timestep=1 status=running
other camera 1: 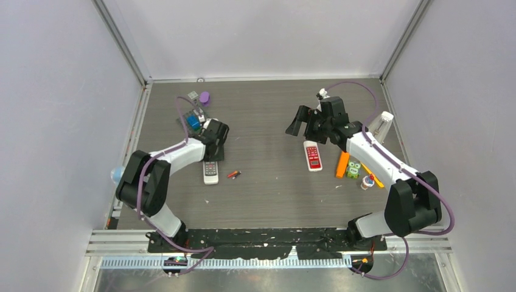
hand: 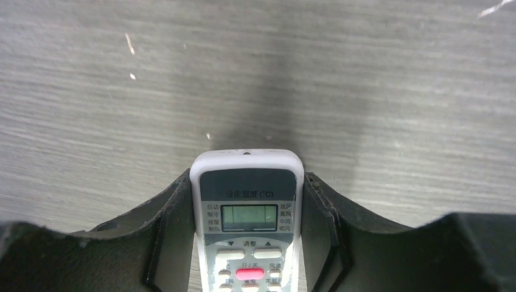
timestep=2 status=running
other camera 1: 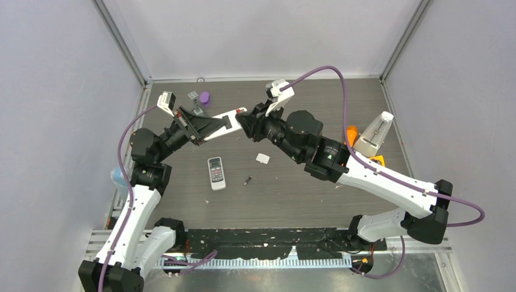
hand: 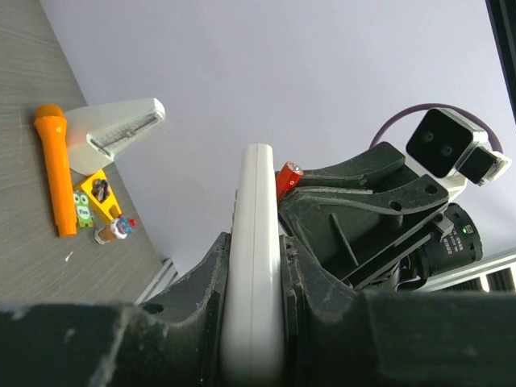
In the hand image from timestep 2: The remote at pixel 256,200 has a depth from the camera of 14 centimetres.
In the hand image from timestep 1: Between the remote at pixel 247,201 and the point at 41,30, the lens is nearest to the remote at pixel 247,201.
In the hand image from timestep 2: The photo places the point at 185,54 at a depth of 82 centimetres.
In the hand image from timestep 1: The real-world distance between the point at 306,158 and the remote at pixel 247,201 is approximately 5 centimetres.
